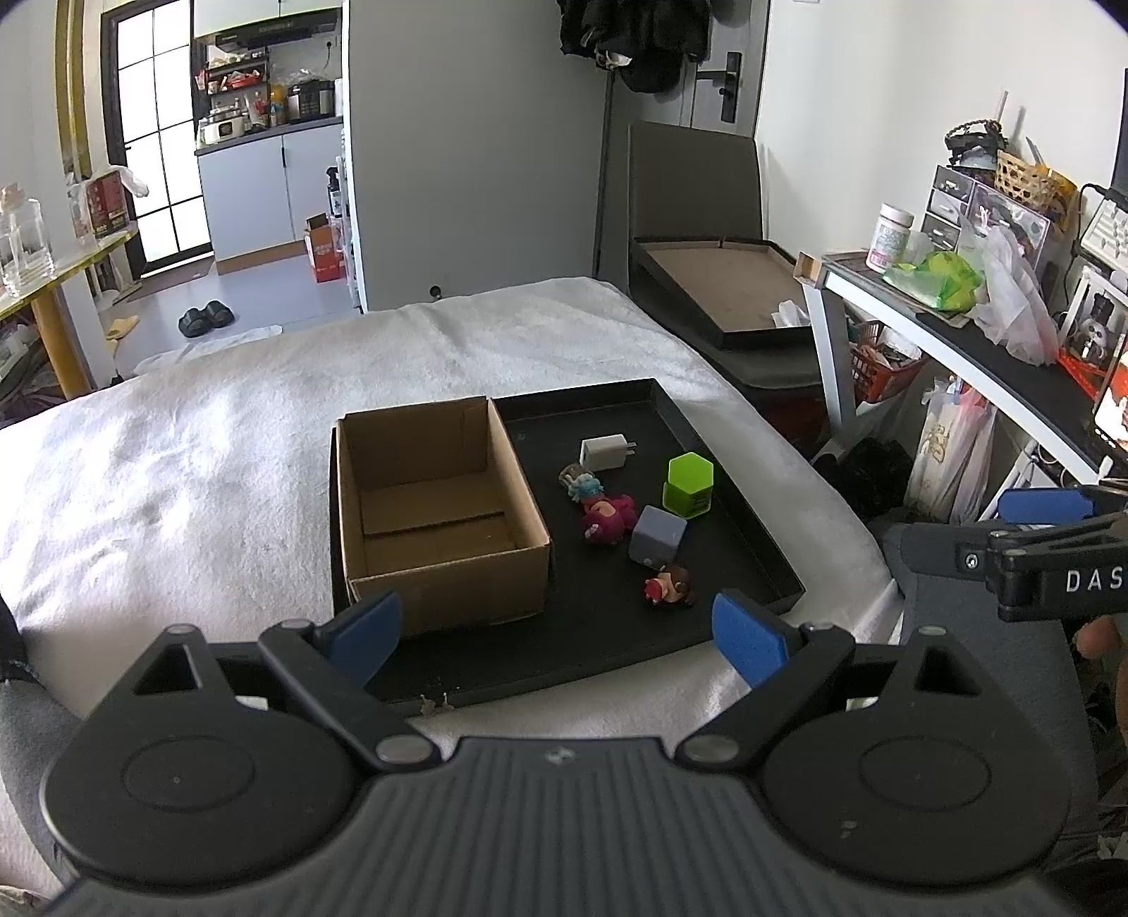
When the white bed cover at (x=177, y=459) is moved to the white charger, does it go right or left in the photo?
Right
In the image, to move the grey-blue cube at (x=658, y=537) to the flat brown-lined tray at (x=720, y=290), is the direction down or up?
Up
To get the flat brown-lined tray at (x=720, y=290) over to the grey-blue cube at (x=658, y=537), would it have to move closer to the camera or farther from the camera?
Closer
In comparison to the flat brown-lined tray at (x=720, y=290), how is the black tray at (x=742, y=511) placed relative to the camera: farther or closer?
Closer
